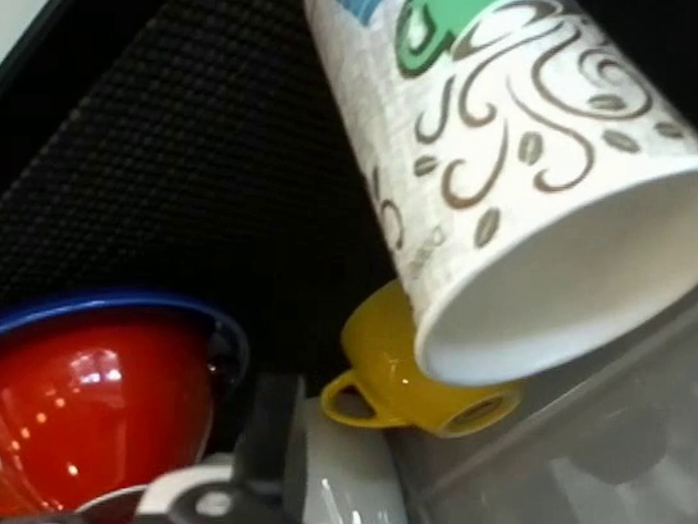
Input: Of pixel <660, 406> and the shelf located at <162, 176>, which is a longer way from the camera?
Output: Of pixel <660, 406> and the shelf located at <162, 176>, the more distant from the viewpoint is pixel <660, 406>.
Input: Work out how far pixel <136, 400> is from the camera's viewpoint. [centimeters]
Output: From the lens, pixel <136, 400> is about 33.3cm away.
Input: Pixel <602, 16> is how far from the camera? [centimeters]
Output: Seen from the camera, pixel <602, 16> lies at a depth of 32.1cm.
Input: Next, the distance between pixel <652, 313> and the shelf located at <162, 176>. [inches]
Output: The straight-line distance between pixel <652, 313> and the shelf located at <162, 176> is 6.2in.
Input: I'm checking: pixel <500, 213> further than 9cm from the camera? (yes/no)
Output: yes
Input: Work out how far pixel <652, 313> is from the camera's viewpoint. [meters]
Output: The range from the camera to pixel <652, 313> is 0.244m.
